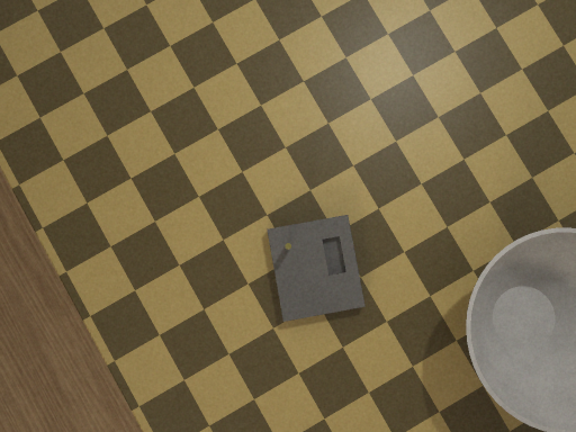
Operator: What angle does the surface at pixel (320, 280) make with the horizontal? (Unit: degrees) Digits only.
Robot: 0
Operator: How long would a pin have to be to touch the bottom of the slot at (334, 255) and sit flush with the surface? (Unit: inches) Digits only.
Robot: 0.3
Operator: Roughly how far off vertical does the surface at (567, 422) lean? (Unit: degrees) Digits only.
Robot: 21
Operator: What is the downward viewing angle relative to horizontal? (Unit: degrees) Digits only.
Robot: 86
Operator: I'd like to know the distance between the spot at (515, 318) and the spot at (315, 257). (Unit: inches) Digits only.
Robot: 8.1
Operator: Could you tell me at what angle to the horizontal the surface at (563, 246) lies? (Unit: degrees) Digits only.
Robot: 60
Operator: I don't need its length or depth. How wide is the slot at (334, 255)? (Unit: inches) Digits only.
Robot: 0.7
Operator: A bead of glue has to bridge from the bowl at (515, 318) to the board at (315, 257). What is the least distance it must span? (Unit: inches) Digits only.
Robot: 3.7
